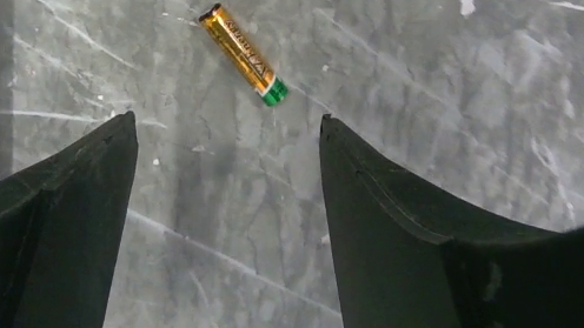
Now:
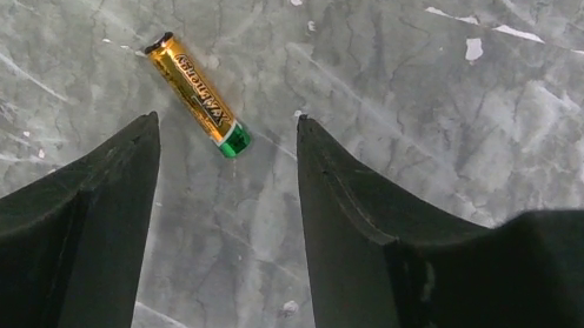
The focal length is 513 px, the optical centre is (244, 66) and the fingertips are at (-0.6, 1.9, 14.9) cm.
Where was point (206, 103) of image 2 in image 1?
[251, 60]
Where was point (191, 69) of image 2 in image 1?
[237, 32]
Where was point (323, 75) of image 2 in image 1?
[344, 34]
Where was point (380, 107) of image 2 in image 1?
[393, 59]
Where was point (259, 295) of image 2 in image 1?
[300, 231]
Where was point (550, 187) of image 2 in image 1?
[541, 121]
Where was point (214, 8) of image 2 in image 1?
out of view
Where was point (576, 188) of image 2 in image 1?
[563, 122]
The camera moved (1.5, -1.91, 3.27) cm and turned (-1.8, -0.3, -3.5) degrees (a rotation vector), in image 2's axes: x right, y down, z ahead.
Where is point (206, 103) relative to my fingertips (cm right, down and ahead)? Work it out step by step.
Match in image 1: (251, 60)
Lens distortion: small
With the camera's turn undone = (251, 60) rotated by (1.8, 0.3, 3.5) degrees = (255, 44)
Shift in y = 44 - 103 = -59 px
Pixels from centre = 44 - 66 = -22 px
Depth = (focal length * move down - pixels from centre * move ahead) / shift = (513 * (-1.91) - (-22) * 3.27) / (-59) = (-979.83 - (-71.94)) / (-59) = -907.89 / (-59) = 15.4 cm
Right of the camera = (x - centre x) * depth / focal length = (206 - 244) * 15.4 / 513 = -1.1 cm
Down from the camera = (y - centre y) * depth / focal length = (103 - 66) * 15.4 / 513 = 1.1 cm
Offset = (right, down, depth) - fingertips = (-1.1, 1.1, 15.4) - (-0.6, 1.9, 14.9) = (-0.5, -0.8, 0.5) cm
Between the fingers? maybe
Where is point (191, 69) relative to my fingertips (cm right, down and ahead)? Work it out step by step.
Match in image 1: (237, 32)
Lens distortion: small
With the camera's turn undone = (237, 32) rotated by (1.8, 0.3, 3.5) degrees = (242, 16)
Shift in y = 16 - 69 = -53 px
Pixels from centre = 16 - 66 = -50 px
Depth = (focal length * move down - pixels from centre * move ahead) / shift = (513 * (-1.91) - (-50) * 3.27) / (-53) = (-979.83 - (-163.5)) / (-53) = -816.33 / (-53) = 15.4 cm
Right of the camera = (x - centre x) * depth / focal length = (191 - 244) * 15.4 / 513 = -1.6 cm
Down from the camera = (y - centre y) * depth / focal length = (69 - 66) * 15.4 / 513 = 0.1 cm
Offset = (right, down, depth) - fingertips = (-1.6, 0.1, 15.4) - (-0.6, 1.9, 14.9) = (-1.0, -1.8, 0.5) cm
Between the fingers? no
